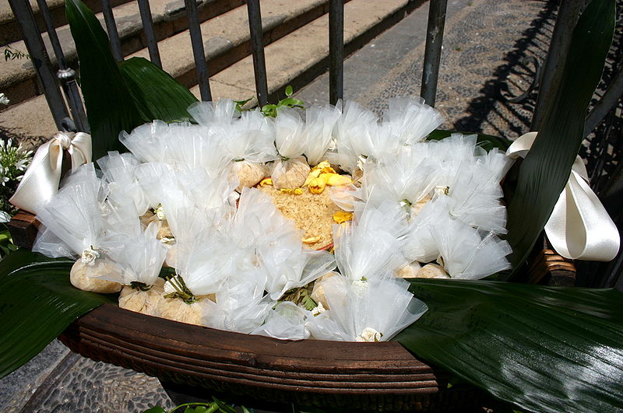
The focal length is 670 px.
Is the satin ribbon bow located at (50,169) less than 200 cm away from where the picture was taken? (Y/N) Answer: Y
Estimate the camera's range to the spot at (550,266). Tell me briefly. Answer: It's roughly 77.2 cm from the lens.
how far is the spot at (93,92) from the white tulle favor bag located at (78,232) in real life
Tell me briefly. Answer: ~20.6 cm
